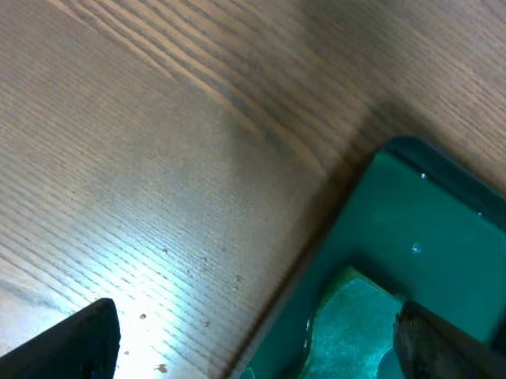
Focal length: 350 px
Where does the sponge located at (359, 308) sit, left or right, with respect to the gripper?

Right.

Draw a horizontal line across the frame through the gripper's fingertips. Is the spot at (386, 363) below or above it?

Below.

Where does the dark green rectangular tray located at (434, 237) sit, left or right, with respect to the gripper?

Right.

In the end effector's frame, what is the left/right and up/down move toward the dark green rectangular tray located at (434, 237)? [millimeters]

144 mm right, 84 mm down.

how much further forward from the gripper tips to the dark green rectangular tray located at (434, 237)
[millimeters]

Approx. 170 mm.

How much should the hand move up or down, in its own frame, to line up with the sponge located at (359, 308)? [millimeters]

110 mm down.

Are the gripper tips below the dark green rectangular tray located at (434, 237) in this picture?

Yes.

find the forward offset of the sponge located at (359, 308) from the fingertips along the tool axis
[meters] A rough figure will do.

Approx. 0.12 m.

